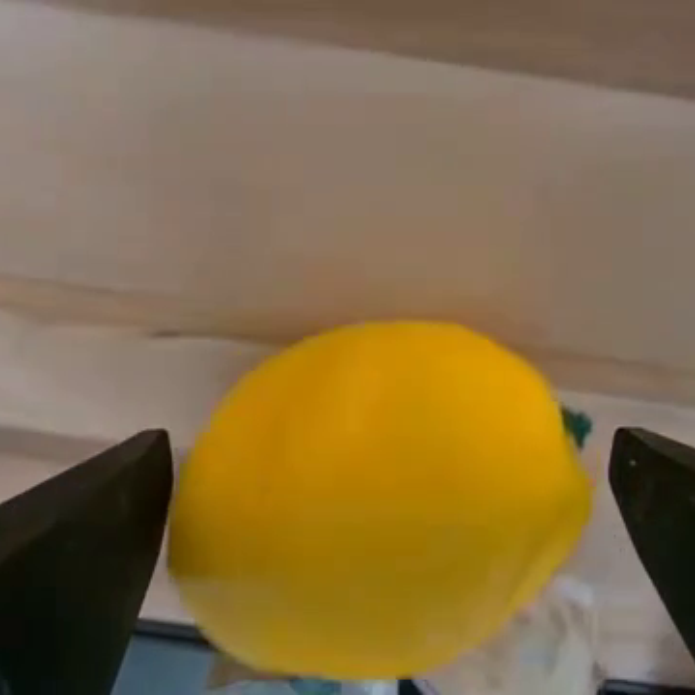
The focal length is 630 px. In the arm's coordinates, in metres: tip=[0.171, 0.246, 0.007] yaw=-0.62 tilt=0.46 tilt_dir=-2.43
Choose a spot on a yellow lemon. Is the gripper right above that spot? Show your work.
Yellow lemon: pixel (381, 497)
Where the gripper would land: (407, 454)
Gap right in the picture ≈ -0.004 m
Gap up in the picture ≈ 0.018 m (as if seen from straight overhead; perspective puts the point's pixel below the landing spot)
Picture right, in the arm's axes = (cos(yaw), sin(yaw)) = (cos(-0.62), sin(-0.62)) = (0.814, -0.581)
Picture up, in the arm's axes = (-sin(yaw), cos(yaw)) = (0.581, 0.814)
Move = gap right × picture right + gap up × picture up = -0.004 × (0.814, -0.581) + 0.018 × (0.581, 0.814) = (0.007, 0.017) m
New position = tip + move = (0.171, 0.246) + (0.007, 0.017) = (0.178, 0.263) m
Distance to move = √(0.007² + 0.017²) = 0.018 m
Lined up (within 0.02 m)? 0.018 < 0.02, so yes
